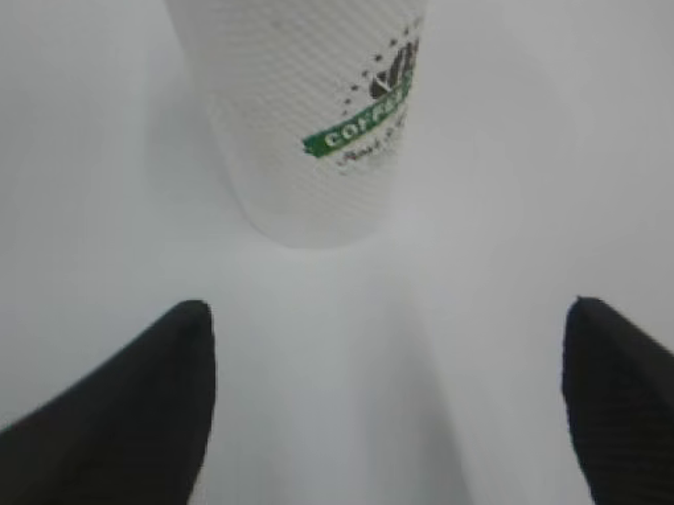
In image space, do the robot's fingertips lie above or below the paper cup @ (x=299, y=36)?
In the image, the robot's fingertips are below the paper cup @ (x=299, y=36).

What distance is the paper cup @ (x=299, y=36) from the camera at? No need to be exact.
The camera is 15 cm from the paper cup @ (x=299, y=36).

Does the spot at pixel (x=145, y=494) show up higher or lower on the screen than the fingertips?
In the image, the spot at pixel (x=145, y=494) appears lower than the fingertips.

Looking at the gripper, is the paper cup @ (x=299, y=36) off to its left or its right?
It's left for the paper cup @ (x=299, y=36).

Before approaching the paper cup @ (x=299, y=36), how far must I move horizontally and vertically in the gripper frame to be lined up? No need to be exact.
To line the gripper up with the paper cup @ (x=299, y=36) in its own frame, it should move 2 cm left and 5 cm up.

